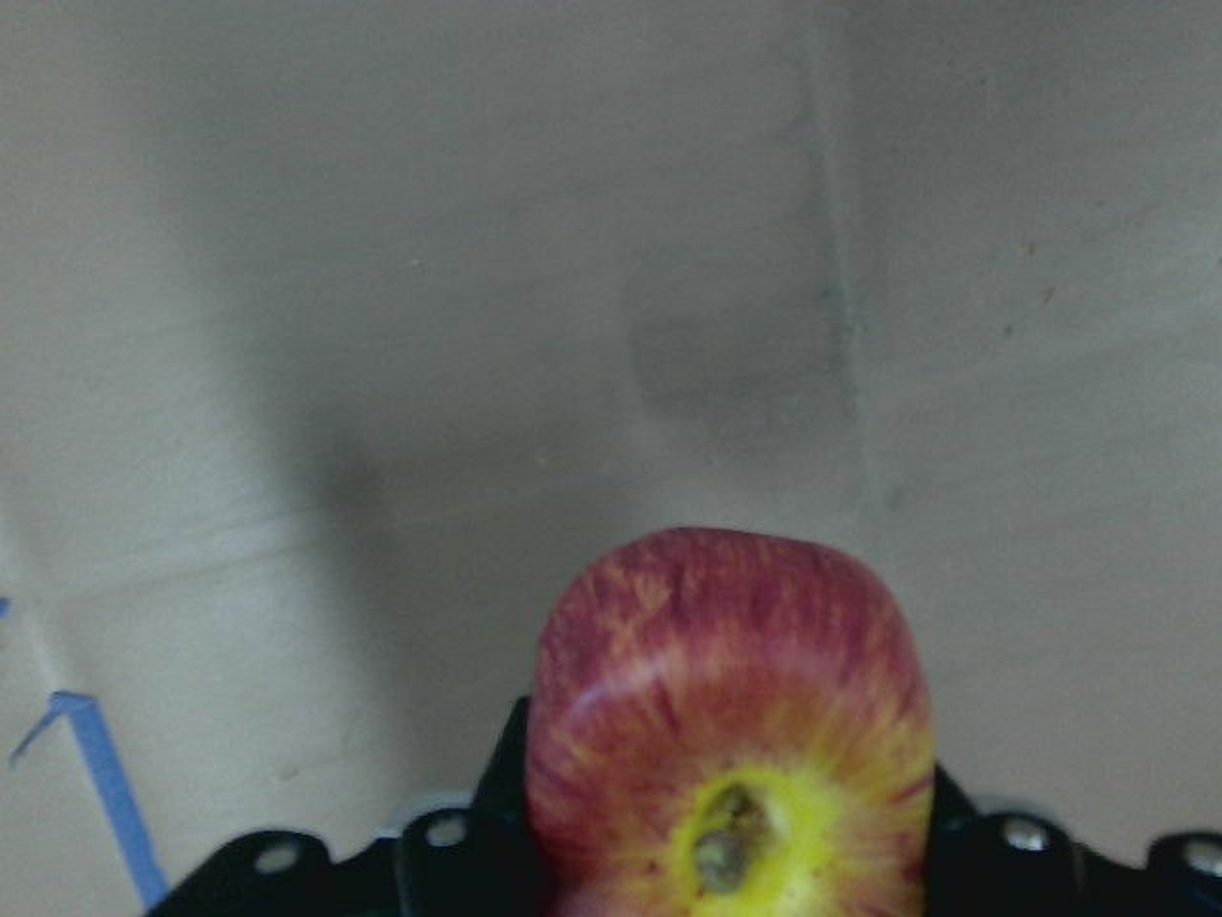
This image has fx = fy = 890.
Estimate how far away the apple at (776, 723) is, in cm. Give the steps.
Actual span ≈ 5.4 cm
Edge pixels: (529, 723), (930, 723)
Apparent span = 930 - 529 = 401 px
Distance from the camera = focal length * actual span / apparent span = 890 * 5.4 / 401 = 12.0 cm
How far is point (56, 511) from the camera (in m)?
0.246
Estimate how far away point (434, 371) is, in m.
0.241
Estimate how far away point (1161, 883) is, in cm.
10.0
